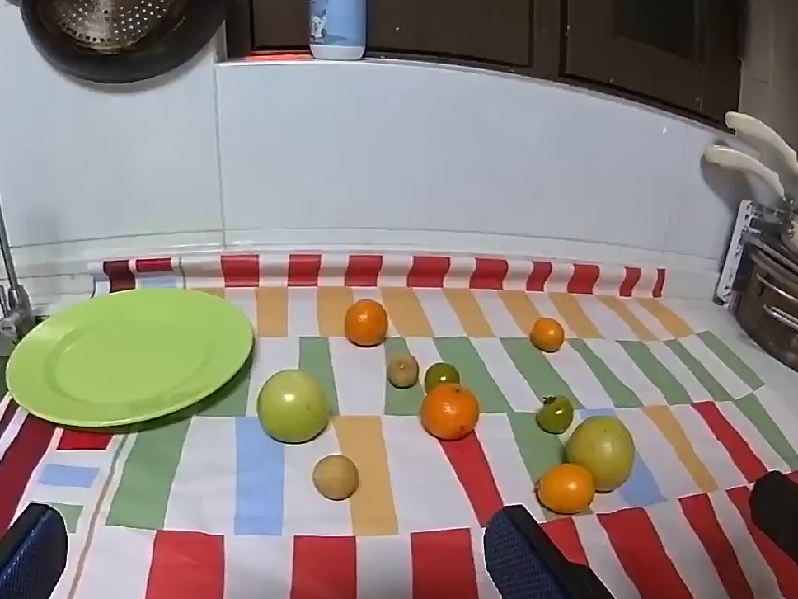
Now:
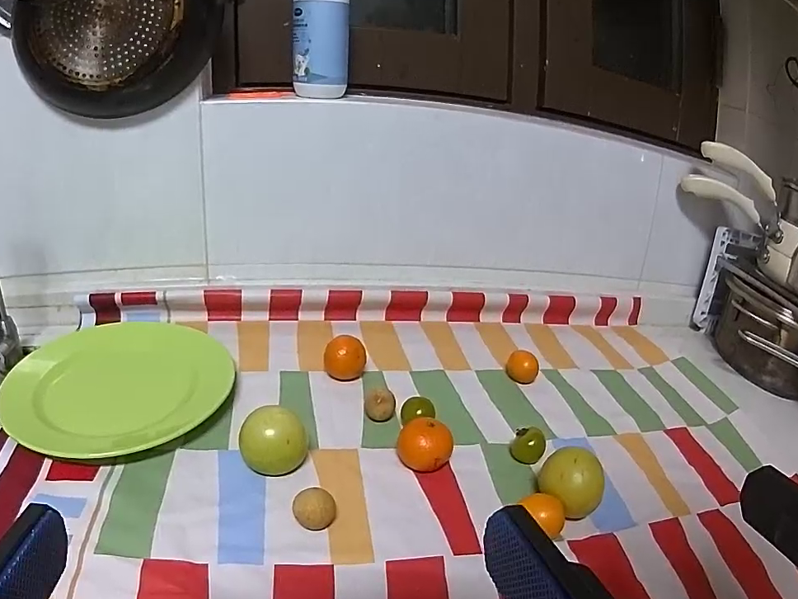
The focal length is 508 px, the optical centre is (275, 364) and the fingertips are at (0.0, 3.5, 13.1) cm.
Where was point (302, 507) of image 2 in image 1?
[323, 475]
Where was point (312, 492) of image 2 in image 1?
[334, 459]
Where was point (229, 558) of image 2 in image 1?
[246, 530]
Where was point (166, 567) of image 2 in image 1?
[180, 538]
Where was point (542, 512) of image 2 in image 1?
[571, 484]
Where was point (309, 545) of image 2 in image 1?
[330, 516]
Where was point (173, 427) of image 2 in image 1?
[189, 394]
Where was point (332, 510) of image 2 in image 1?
[354, 478]
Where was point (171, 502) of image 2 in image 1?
[185, 471]
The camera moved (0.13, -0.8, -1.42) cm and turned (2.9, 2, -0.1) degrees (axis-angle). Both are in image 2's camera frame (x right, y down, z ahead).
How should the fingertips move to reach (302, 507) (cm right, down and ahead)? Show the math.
Match in image 1: (323, 475)
Lens distortion: small
With the camera's turn undone = (323, 475) rotated by (-2.9, -2, 0.1) degrees = (305, 502)
Disparity in y = 502 - 507 = -5 px, too small to triangulate
Depth by eye ≈ 31.3 cm
Right of the camera ≈ 1.7 cm
Down from the camera ≈ 9.0 cm
From the fingertips = (right, down, depth) - fingertips = (1.7, 9.0, 31.3) - (0.0, 3.5, 13.1) = (1.7, 5.5, 18.2) cm
Between the fingers? no
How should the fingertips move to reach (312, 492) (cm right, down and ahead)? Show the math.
Match in image 1: (334, 459)
Lens distortion: small
With the camera's turn undone = (334, 459) rotated by (-2.9, -2, 0.1) degrees = (316, 486)
Disparity in y = 486 - 492 = -6 px, too small to triangulate
Depth by eye ≈ 31.8 cm
Right of the camera ≈ 2.4 cm
Down from the camera ≈ 8.2 cm
From the fingertips = (right, down, depth) - fingertips = (2.4, 8.2, 31.8) - (0.0, 3.5, 13.1) = (2.4, 4.7, 18.7) cm
Between the fingers? no
